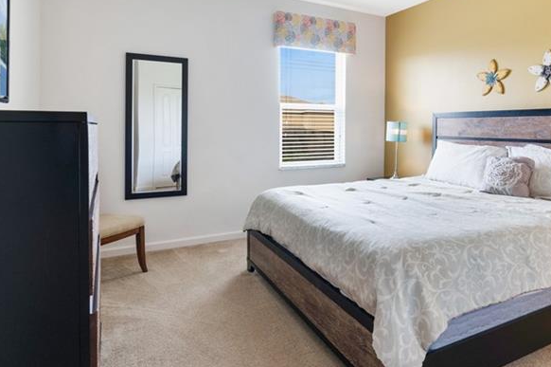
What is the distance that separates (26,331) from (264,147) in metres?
3.56

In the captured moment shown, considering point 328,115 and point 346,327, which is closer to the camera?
point 346,327

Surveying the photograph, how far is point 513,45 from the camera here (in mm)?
3192

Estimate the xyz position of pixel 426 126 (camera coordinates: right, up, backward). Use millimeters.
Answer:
(1836, 690, -4360)

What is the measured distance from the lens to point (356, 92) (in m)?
4.82

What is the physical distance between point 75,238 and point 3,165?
0.21 metres

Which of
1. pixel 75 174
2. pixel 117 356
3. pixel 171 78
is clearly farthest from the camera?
pixel 171 78

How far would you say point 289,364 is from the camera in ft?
7.20

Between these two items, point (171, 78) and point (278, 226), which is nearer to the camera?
point (278, 226)

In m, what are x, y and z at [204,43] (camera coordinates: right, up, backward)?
(-0.71, 1.48, -3.97)

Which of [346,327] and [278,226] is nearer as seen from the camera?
[346,327]

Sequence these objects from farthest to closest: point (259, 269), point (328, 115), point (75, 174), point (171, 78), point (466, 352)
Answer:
point (328, 115), point (171, 78), point (259, 269), point (466, 352), point (75, 174)

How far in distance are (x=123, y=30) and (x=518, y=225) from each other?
3668 millimetres

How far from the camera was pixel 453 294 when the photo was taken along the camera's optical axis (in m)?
1.69

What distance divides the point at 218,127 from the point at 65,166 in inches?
130

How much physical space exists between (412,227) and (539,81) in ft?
7.20

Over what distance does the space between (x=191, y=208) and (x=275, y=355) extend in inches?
87.1

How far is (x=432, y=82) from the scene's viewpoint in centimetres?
418

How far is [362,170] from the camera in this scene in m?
5.03

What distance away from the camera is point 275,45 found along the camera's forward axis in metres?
4.23

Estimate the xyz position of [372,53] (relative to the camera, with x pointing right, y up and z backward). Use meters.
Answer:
(1.32, 1.75, -4.83)

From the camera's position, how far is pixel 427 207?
96.4 inches

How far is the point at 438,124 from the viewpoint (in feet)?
13.2
